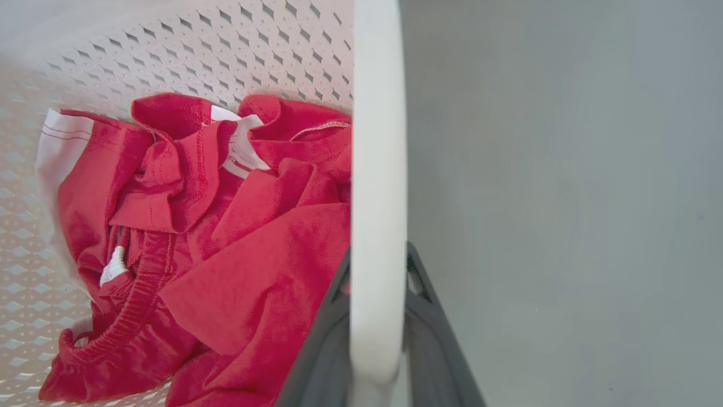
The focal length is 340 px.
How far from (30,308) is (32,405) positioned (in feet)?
0.19

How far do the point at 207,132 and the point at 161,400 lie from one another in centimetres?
15.3

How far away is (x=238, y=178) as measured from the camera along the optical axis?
20.2 centimetres

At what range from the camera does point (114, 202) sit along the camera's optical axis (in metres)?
0.21

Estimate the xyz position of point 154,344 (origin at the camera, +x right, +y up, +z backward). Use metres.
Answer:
(-0.118, -0.080, -0.193)

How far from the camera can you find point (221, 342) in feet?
0.53

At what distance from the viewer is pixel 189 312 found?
161mm

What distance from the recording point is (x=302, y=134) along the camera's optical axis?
19.5 cm

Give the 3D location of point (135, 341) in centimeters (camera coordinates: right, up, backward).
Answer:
(-12.7, -7.8, -19.1)

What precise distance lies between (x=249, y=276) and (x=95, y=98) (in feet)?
0.52

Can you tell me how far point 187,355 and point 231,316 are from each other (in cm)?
7.2

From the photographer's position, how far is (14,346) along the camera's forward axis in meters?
0.19

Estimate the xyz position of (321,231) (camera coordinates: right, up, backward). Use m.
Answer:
(-0.017, -0.012, -0.149)

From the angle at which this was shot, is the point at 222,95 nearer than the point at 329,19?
No

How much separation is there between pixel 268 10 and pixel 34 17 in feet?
0.37

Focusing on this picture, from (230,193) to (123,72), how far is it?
0.289ft

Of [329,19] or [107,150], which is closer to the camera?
[329,19]

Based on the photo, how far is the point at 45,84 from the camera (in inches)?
7.87

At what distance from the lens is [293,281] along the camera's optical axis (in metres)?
0.14

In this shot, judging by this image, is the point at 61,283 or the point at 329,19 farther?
the point at 61,283

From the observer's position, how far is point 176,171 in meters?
0.21
